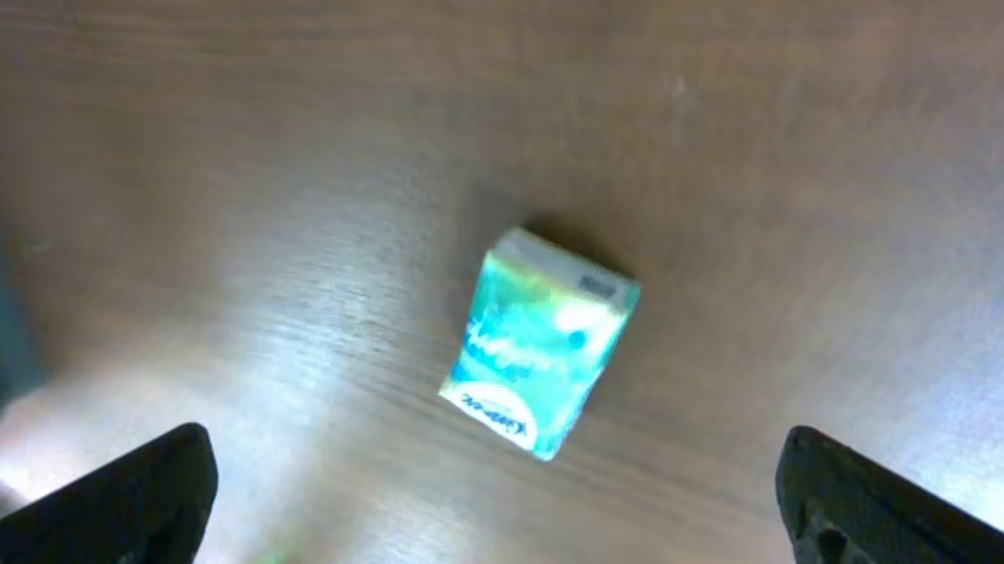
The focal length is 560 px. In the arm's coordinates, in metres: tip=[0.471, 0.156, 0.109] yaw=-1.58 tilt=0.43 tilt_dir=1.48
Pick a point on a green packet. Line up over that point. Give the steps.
Green packet: at (554, 304)
Going straight down, the gripper lands at: (633, 236)
Gap right in the image ≈ -0.019 m
Gap up in the image ≈ -0.017 m
Image right, in the arm's axes = (cos(yaw), sin(yaw)) = (cos(-1.58), sin(-1.58)) = (-0.009, -1.000)
Image up, in the arm's axes = (-sin(yaw), cos(yaw)) = (1.000, -0.009)
Move = gap right × image right + gap up × image up = -0.019 × (-0.009, -1.000) + (-0.017) × (1.000, -0.009) = (-0.017, 0.019) m
New position = tip + move = (0.471, 0.156) + (-0.017, 0.019) = (0.454, 0.175) m
Length of the move = √((-0.017)² + 0.019²) = 0.025 m
Lined up before the move (within 0.02 m)? 0.025 ≥ 0.02, so no
